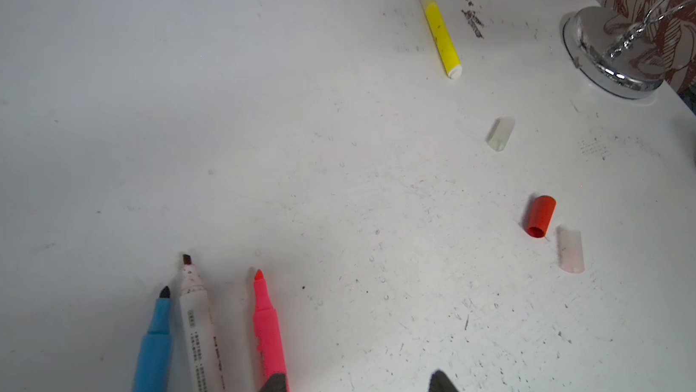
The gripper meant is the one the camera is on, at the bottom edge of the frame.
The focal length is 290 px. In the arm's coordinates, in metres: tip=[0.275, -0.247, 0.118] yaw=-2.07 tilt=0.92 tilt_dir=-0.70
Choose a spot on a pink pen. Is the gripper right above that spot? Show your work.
Pink pen: at (266, 339)
Going straight down, the gripper lands at: (316, 373)
Error right in the image ≈ -0.034 m
Error up in the image ≈ 0.018 m
Image right, in the arm's axes = (cos(yaw), sin(yaw)) = (cos(-2.07), sin(-2.07)) = (-0.479, -0.878)
Image up, in the arm's axes = (-sin(yaw), cos(yaw)) = (0.878, -0.479)
Move = error right × image right + error up × image up = -0.034 × (-0.479, -0.878) + 0.018 × (0.878, -0.479) = (0.032, 0.021) m
New position = tip + move = (0.275, -0.247) + (0.032, 0.021) = (0.307, -0.226) m
Length of the move = √(0.032² + 0.021²) = 0.038 m
Lined up (within 0.02 m)? 0.038 ≥ 0.02, so no
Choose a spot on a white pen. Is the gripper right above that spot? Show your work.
White pen: at (203, 355)
Going straight down, the gripper lands at: (316, 373)
Error right in the image ≈ -0.067 m
Error up in the image ≈ 0.009 m
Image right, in the arm's axes = (cos(yaw), sin(yaw)) = (cos(-2.07), sin(-2.07)) = (-0.479, -0.878)
Image up, in the arm's axes = (-sin(yaw), cos(yaw)) = (0.878, -0.479)
Move = error right × image right + error up × image up = -0.067 × (-0.479, -0.878) + 0.009 × (0.878, -0.479) = (0.040, 0.055) m
New position = tip + move = (0.275, -0.247) + (0.040, 0.055) = (0.315, -0.192) m
Length of the move = √(0.040² + 0.055²) = 0.068 m
Lined up (within 0.02 m)? 0.068 ≥ 0.02, so no
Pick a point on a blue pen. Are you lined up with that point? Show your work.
Blue pen: at (148, 378)
Going straight down, the gripper lands at: (316, 373)
Error right in the image ≈ -0.093 m
Error up in the image ≈ -0.002 m
Image right, in the arm's axes = (cos(yaw), sin(yaw)) = (cos(-2.07), sin(-2.07)) = (-0.479, -0.878)
Image up, in the arm's axes = (-sin(yaw), cos(yaw)) = (0.878, -0.479)
Move = error right × image right + error up × image up = -0.093 × (-0.479, -0.878) + (-0.002) × (0.878, -0.479) = (0.043, 0.083) m
New position = tip + move = (0.275, -0.247) + (0.043, 0.083) = (0.318, -0.164) m
Length of the move = √(0.043² + 0.083²) = 0.093 m
Lined up (within 0.02 m)? 0.093 ≥ 0.02, so no
